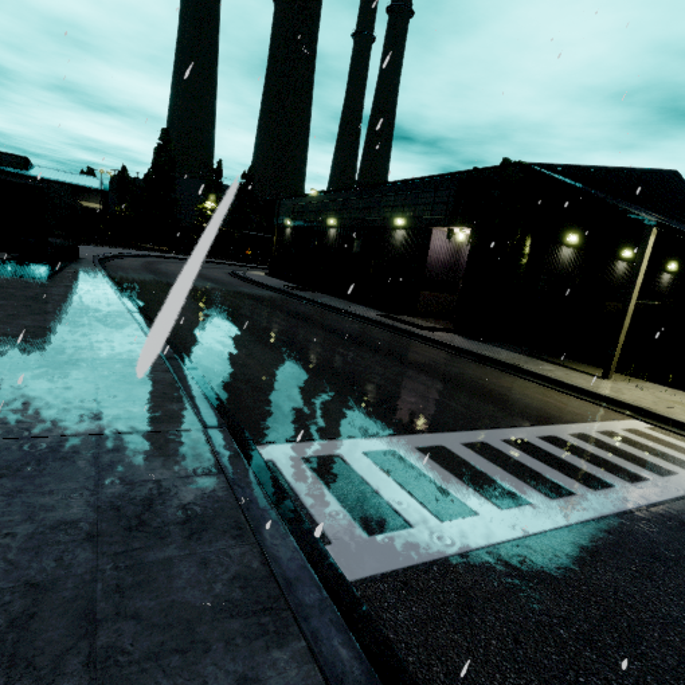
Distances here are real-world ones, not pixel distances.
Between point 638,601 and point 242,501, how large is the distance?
4115 millimetres

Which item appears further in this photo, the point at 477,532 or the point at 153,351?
the point at 477,532

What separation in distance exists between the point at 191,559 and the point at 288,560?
79cm

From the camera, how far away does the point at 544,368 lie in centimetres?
1559

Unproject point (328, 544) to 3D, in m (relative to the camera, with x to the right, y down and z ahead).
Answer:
(-0.15, 2.08, 4.34)

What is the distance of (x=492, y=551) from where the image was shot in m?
4.68

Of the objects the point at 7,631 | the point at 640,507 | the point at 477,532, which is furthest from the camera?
the point at 640,507

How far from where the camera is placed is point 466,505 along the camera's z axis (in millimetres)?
5572

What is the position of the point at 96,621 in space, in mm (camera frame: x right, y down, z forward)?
(-1632, 1850, 2767)

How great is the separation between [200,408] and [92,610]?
12.6 ft

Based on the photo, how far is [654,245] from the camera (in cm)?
2523

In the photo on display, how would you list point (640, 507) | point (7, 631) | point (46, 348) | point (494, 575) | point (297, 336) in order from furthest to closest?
point (297, 336), point (46, 348), point (640, 507), point (494, 575), point (7, 631)

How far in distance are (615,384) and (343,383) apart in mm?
10241

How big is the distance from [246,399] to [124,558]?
4.84 m

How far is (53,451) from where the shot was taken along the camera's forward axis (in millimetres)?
4734

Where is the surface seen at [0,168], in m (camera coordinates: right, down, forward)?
(-47.38, -23.94, 59.90)

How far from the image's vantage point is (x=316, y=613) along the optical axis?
3099mm

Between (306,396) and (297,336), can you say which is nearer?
(306,396)

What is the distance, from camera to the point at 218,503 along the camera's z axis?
4290 mm

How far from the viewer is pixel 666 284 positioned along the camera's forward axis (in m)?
26.9

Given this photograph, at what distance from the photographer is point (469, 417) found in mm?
9337

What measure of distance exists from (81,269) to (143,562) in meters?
24.4

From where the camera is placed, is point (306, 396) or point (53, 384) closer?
point (53, 384)
